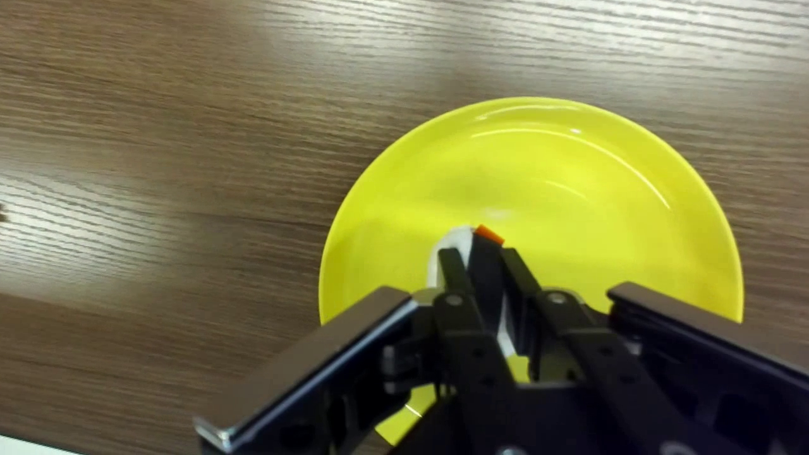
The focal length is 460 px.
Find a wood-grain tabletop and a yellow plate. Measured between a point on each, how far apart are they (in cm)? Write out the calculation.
Wood-grain tabletop: pixel (157, 209), depth ~ 24.9 cm
Yellow plate: pixel (588, 190), depth ~ 21.5 cm
Difference across the image ~ 21.8 cm
Depth difference = 24.9 - 21.5 = 3.4 cm
Distance = sqrt(difference across the image**2 + depth difference**2) = sqrt(21.8**2 + 3.4**2) = 22.1 cm
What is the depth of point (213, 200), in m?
0.244
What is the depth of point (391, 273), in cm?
23.4
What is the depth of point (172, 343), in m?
0.262
